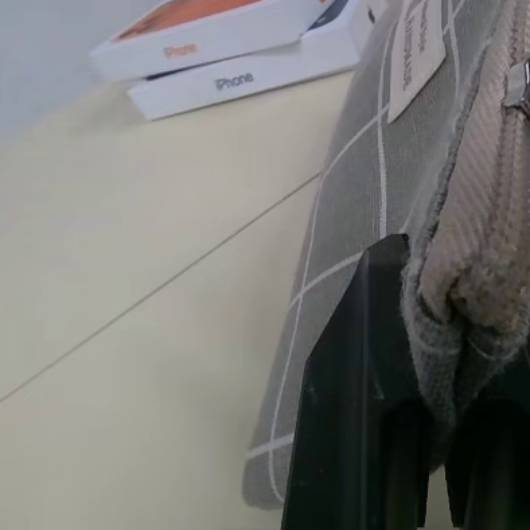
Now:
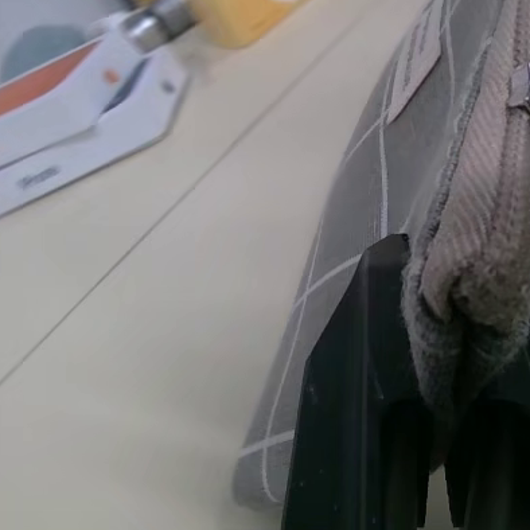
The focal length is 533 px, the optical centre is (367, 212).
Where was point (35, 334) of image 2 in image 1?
[224, 230]
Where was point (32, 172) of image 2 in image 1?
[230, 75]
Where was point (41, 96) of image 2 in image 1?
[256, 1]
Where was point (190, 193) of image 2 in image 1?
hidden
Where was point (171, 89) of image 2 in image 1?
[372, 19]
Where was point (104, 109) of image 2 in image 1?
[310, 26]
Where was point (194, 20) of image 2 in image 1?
out of view
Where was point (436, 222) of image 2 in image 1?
on the gripper
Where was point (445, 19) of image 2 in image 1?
moved
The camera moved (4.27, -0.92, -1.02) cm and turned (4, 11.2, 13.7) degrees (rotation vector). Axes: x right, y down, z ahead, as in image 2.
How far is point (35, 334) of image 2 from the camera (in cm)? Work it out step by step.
Match in image 1: (224, 230)
Lens distortion: too large to triangulate
Depth ≈ 23.0 cm
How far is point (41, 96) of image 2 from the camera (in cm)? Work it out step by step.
Match in image 1: (256, 1)
Lens distortion: too large to triangulate
Depth ≈ 31.6 cm
